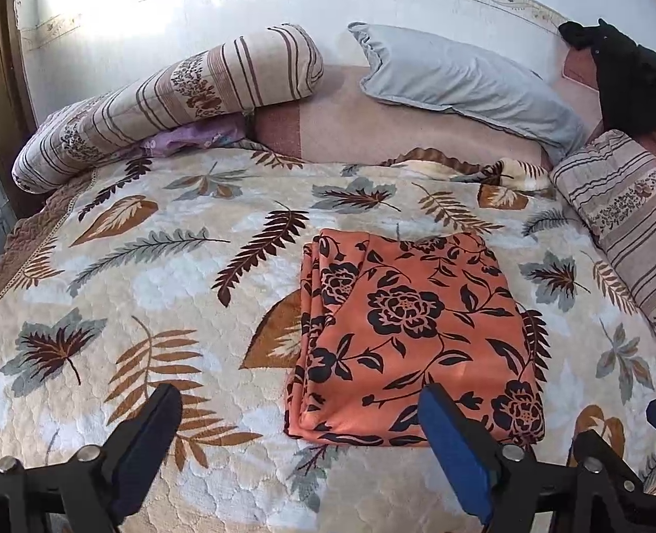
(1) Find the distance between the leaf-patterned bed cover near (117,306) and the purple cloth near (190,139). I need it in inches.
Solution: roughly 16.8 in
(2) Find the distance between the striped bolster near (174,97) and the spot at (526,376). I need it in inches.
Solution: roughly 27.4 in
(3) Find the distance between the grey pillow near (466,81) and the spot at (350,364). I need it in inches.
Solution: roughly 26.3 in
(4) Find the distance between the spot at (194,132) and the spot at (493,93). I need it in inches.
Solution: roughly 26.5 in
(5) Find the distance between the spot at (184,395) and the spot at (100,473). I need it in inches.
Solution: roughly 9.0 in
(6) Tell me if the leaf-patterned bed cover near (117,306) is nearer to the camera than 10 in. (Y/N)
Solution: N
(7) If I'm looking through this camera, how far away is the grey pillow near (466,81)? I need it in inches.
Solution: Estimated at 23.1 in.
